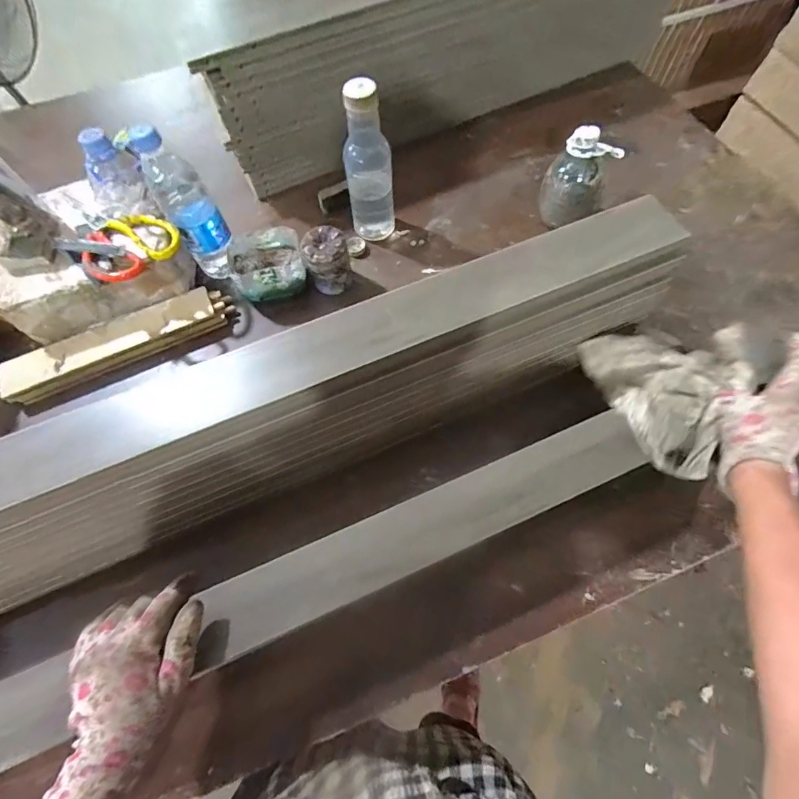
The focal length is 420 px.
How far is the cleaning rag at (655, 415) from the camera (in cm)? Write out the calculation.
Edges: (577, 350), (720, 409)
Actual span ~ 16.4 cm
Apparent span = sqrt((720 - 577)**2 + (409 - 350)**2) = 155 px
Depth = focal length * actual span / apparent span = 420 * 16.4 / 155 = 44.4 cm
